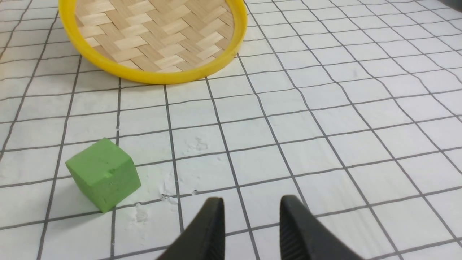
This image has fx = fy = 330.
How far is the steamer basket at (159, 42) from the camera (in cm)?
37.1
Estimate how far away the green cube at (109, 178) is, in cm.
24.6
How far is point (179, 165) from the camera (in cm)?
28.2
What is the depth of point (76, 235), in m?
0.232
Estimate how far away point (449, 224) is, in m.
0.244
